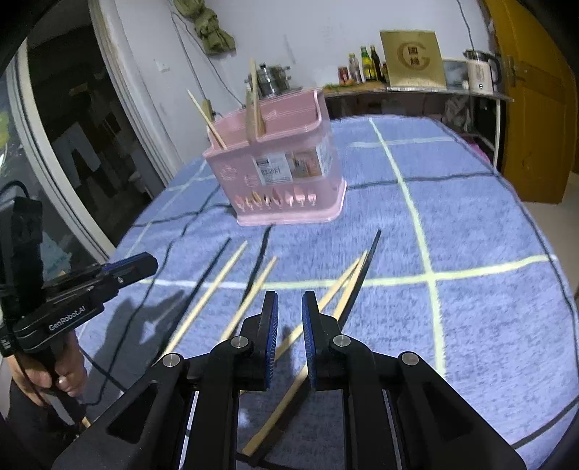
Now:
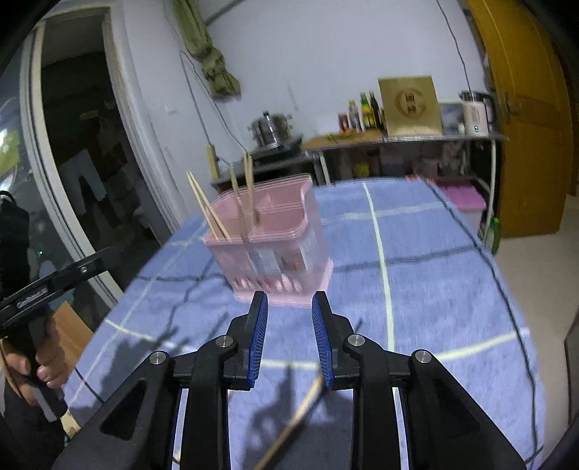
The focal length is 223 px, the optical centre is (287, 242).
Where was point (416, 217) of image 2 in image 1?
[429, 146]
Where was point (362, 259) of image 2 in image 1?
[377, 177]
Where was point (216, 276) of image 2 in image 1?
[218, 207]
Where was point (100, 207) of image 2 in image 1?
[95, 178]
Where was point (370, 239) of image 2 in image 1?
[383, 161]
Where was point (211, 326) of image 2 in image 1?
[211, 255]
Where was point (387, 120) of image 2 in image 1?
[389, 72]
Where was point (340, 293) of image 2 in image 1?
[358, 207]
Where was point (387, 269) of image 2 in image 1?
[406, 186]
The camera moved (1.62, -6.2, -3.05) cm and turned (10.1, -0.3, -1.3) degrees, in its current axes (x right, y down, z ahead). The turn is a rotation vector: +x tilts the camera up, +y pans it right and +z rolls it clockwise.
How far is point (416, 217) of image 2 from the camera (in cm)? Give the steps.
In image 1: (429, 146)
Lens distortion: too large to triangulate
Estimated depth ≈ 36.9 cm
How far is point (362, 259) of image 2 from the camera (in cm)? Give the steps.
In image 1: (377, 177)
Lens distortion: too large to triangulate
Estimated depth ≈ 32.8 cm
